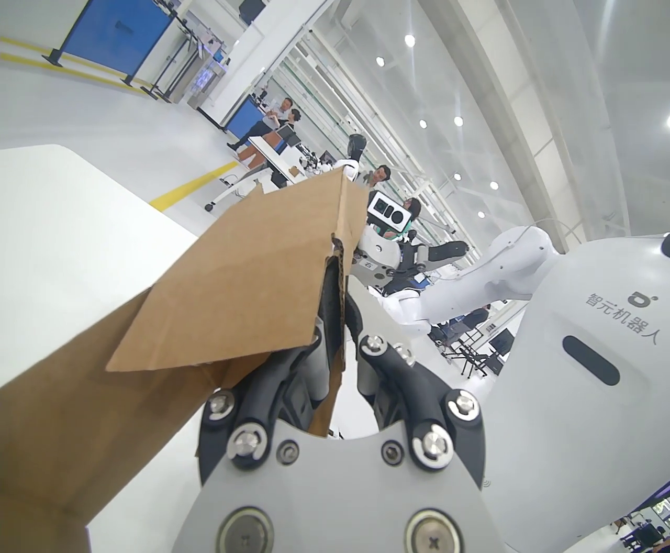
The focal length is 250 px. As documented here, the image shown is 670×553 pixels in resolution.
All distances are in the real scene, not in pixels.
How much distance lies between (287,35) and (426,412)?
5663 mm

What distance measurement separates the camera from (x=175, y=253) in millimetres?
503

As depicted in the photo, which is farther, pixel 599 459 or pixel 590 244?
pixel 590 244

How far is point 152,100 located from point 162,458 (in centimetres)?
470.6

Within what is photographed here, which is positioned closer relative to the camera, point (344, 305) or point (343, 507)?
point (343, 507)

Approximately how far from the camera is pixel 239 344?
7.2 centimetres

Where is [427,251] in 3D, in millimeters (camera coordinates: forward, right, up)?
(269, 93, 27)

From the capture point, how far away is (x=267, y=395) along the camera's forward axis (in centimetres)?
7.1

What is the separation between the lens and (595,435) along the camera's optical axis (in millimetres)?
239

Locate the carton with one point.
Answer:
(62, 399)

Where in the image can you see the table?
(62, 225)

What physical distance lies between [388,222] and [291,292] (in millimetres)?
287

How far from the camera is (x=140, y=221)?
19.35 inches

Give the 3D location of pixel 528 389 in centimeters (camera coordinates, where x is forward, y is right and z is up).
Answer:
(32.2, 24.9, -15.2)

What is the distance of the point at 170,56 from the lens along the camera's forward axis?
320.8 cm

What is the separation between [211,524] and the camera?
0.046m

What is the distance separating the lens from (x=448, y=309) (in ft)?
1.708

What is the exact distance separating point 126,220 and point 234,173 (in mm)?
3566

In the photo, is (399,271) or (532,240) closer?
(399,271)
